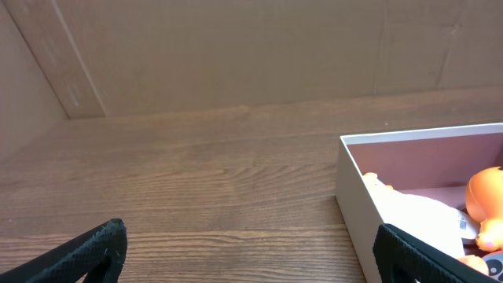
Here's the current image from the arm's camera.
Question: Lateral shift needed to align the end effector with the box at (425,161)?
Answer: Right 20.7 cm.

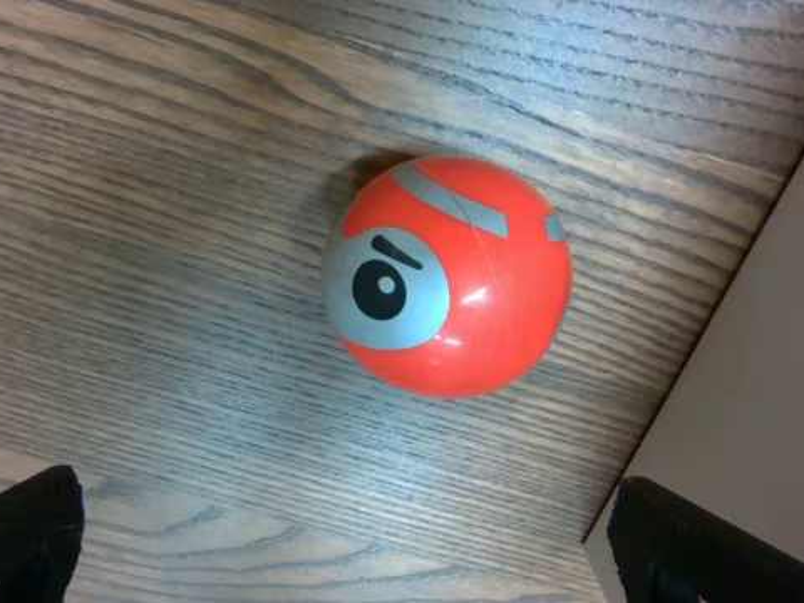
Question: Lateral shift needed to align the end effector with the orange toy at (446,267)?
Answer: Right 2.0 cm.

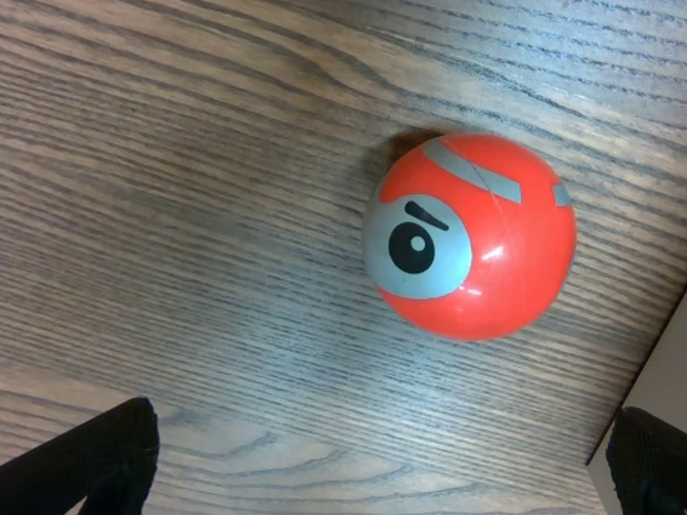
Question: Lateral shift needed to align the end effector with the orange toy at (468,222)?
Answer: Right 2.0 cm.

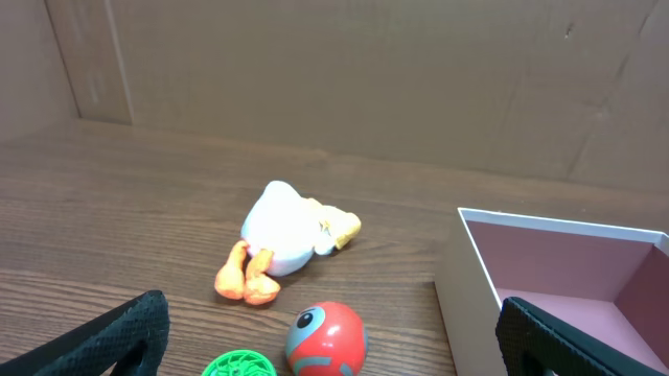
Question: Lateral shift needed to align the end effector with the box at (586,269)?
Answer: Right 23.2 cm.

